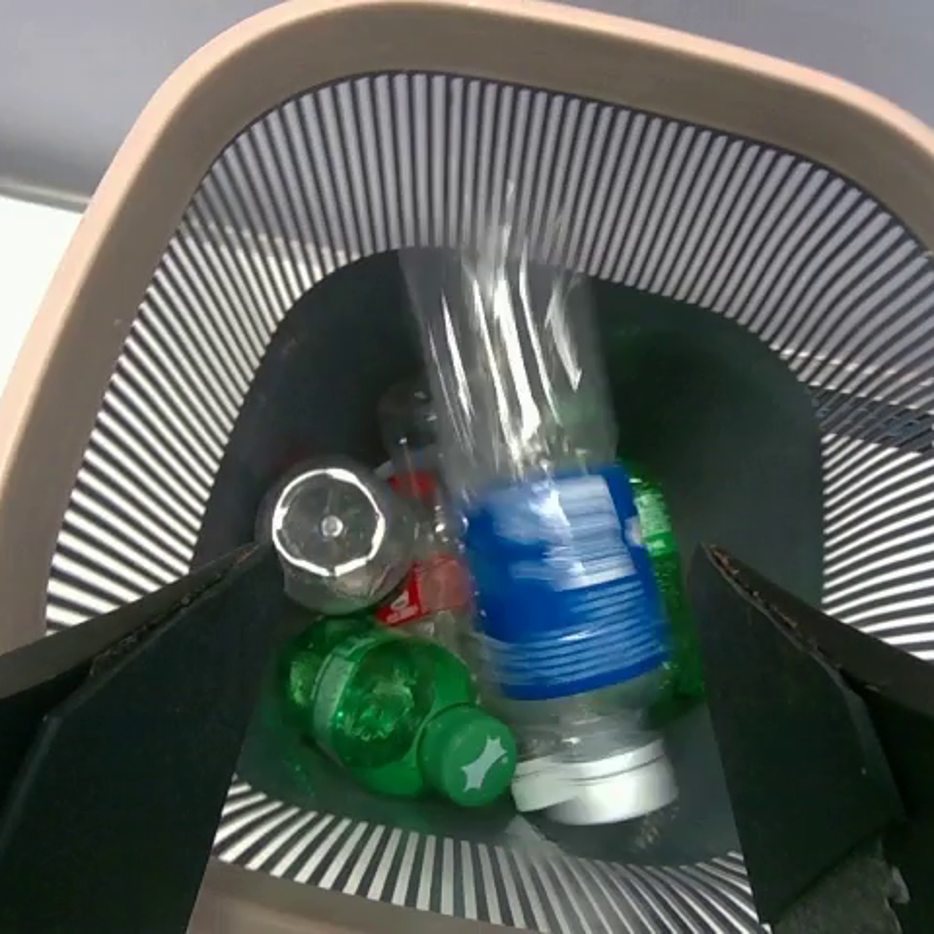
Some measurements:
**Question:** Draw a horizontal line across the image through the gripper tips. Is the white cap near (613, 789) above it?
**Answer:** No

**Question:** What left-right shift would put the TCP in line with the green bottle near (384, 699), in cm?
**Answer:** Left 4.1 centimeters

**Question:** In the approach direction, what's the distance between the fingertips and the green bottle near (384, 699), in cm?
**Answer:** 2.9 centimeters

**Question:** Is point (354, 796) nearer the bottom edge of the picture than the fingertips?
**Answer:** Yes

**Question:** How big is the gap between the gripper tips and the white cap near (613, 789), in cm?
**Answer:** 15.3 centimeters

